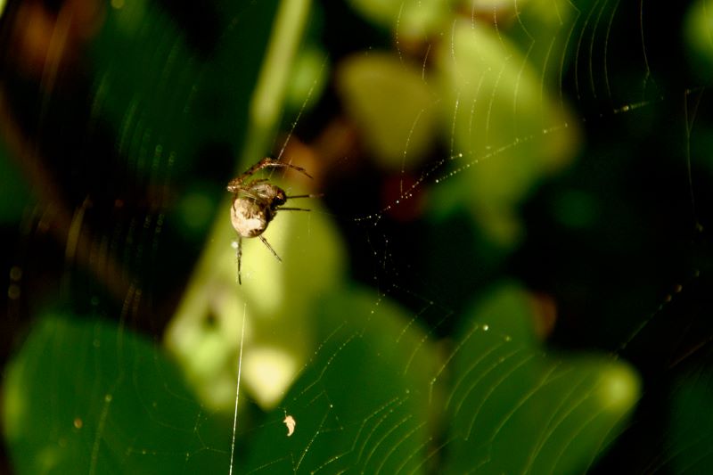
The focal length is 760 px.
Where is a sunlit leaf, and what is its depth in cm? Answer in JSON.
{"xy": [529, 397], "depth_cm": 9.1}
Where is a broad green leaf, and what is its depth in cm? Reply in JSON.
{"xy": [495, 129], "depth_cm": 9.8}
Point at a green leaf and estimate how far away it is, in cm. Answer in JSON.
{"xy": [389, 108], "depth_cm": 10.2}
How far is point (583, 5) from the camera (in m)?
0.10
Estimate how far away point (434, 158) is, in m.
0.10
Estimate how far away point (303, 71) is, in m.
0.10
